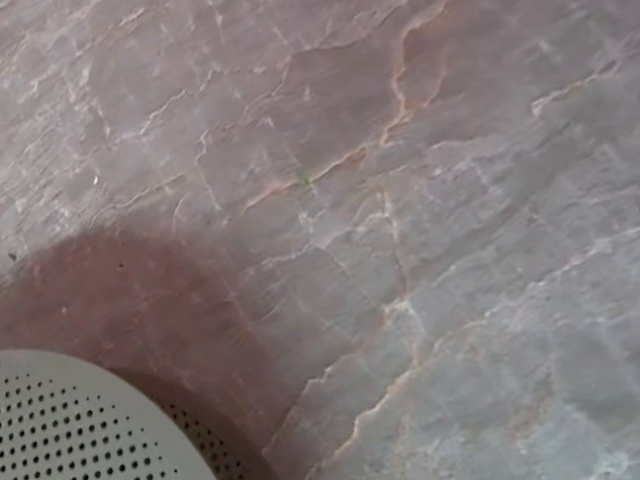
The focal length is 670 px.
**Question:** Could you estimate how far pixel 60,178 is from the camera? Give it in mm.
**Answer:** Approx. 326 millimetres.

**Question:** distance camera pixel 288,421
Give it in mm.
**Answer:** Approx. 277 millimetres.

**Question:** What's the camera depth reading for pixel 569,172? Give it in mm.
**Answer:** Approx. 280 millimetres.

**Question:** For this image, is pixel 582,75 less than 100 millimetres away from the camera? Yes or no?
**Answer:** No.

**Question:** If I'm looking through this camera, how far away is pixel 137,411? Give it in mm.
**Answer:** Approx. 219 millimetres.

